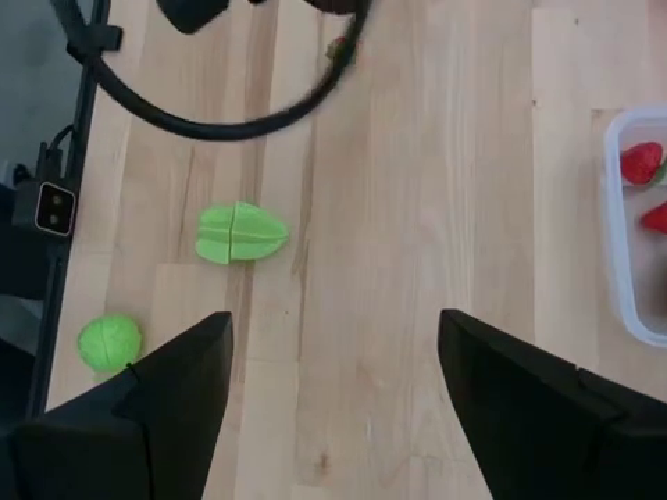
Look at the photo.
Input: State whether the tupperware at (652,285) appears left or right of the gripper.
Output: The tupperware at (652,285)? right.
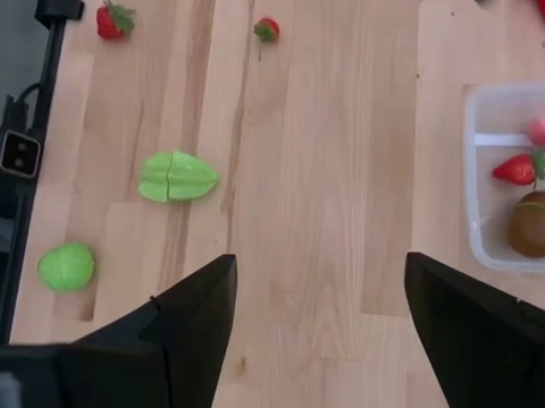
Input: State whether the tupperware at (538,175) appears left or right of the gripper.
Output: The tupperware at (538,175)? right.
